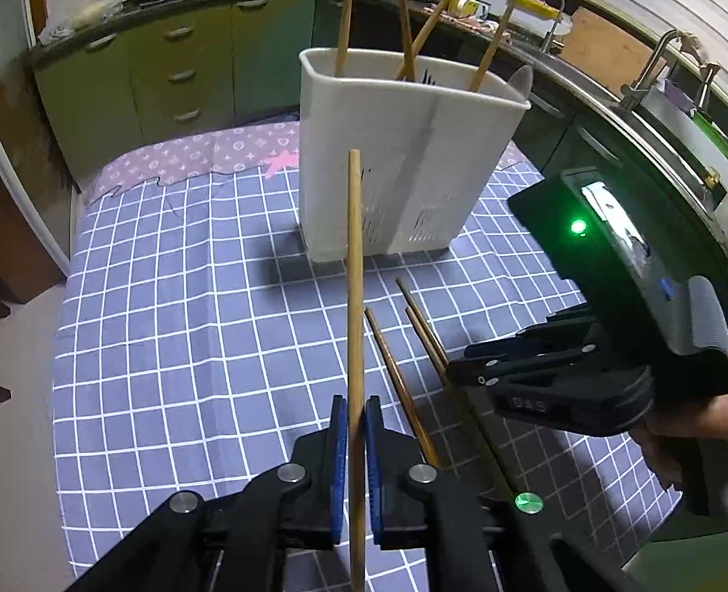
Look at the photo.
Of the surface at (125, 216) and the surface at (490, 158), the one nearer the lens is the surface at (490, 158).
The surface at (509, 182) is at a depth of 16.0 inches.
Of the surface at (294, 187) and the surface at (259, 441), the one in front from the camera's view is the surface at (259, 441).
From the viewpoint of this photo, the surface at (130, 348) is 8.3 inches away.
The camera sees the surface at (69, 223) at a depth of 40.9 inches.
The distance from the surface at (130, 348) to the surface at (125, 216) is 6.0 inches.
